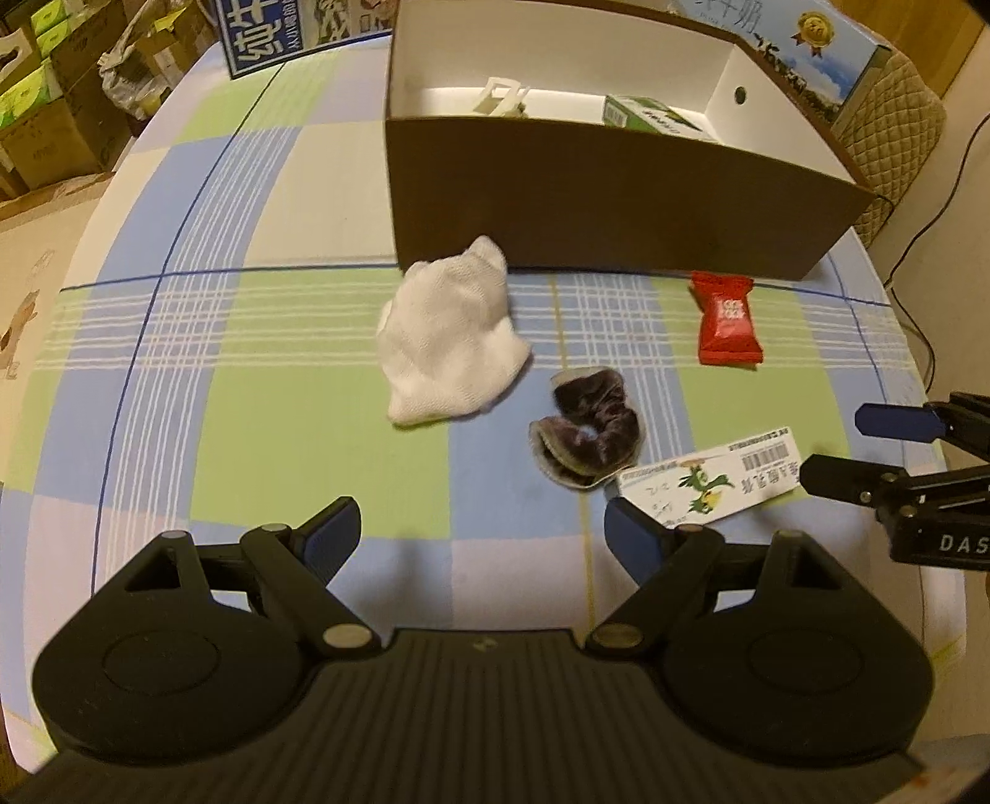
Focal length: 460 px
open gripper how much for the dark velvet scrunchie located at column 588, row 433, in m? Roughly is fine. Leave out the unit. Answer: 0.06
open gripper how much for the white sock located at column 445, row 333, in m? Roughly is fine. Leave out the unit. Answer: 0.08
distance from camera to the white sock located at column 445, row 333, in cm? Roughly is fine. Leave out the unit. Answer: 23
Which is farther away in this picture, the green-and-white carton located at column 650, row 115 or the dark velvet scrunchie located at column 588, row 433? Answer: green-and-white carton
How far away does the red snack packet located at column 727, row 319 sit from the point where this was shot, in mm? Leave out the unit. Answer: 276
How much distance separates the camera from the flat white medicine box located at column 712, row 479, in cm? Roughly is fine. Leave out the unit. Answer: 22
